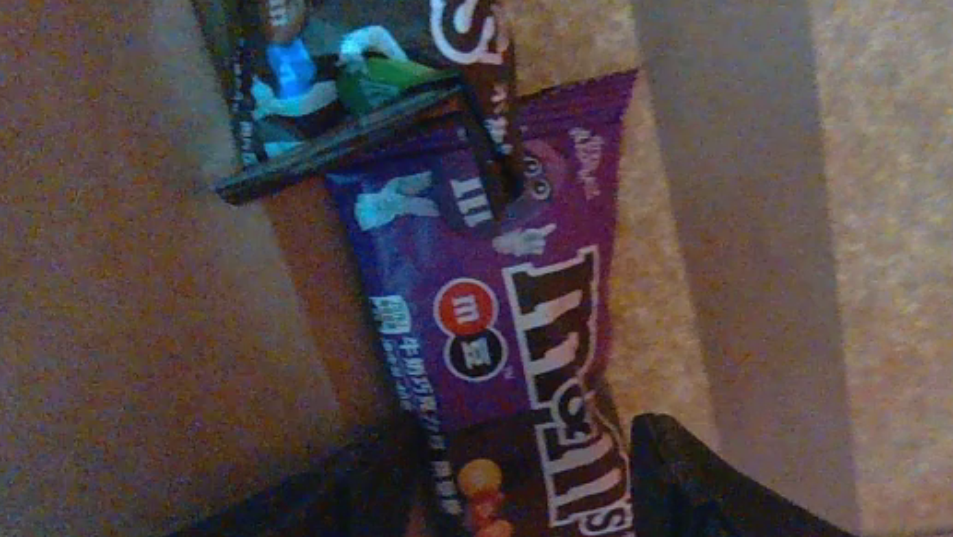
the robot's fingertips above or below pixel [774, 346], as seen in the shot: below
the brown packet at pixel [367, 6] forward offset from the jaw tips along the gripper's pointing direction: 1.8 cm
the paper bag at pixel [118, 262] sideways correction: 5.4 cm left
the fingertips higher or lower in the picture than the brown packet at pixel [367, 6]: lower
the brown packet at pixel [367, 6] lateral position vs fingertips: 1.9 cm left
